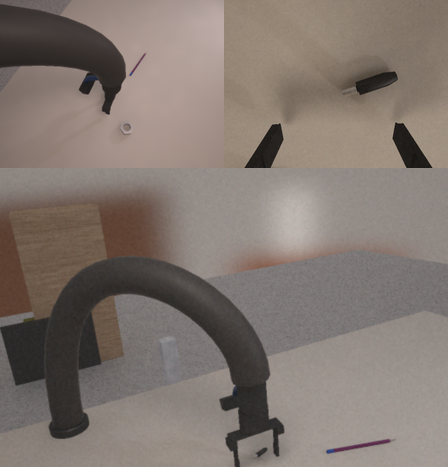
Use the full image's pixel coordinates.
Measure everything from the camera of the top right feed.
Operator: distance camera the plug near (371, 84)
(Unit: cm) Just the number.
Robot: 9.6
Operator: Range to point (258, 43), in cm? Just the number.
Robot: 9.4
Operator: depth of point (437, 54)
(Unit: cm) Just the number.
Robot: 9.8
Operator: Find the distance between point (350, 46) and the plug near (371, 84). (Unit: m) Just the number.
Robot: 0.028
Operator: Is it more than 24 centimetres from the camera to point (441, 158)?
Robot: No
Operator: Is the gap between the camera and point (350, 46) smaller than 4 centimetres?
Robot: No
